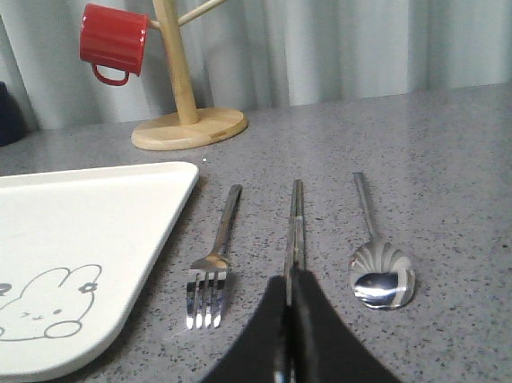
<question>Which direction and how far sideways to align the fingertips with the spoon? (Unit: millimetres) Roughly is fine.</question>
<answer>52 millimetres to the right</answer>
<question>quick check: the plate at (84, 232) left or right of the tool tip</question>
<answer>Left</answer>
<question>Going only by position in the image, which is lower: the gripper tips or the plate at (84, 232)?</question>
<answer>The gripper tips</answer>
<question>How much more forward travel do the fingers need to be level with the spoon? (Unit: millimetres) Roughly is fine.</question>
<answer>117 millimetres</answer>
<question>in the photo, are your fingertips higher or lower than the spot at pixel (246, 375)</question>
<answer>Higher</answer>
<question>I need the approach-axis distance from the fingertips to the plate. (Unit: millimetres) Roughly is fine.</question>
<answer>219 millimetres</answer>
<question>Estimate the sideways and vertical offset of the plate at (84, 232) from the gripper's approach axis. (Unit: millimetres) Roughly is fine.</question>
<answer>163 millimetres to the left / 88 millimetres down</answer>
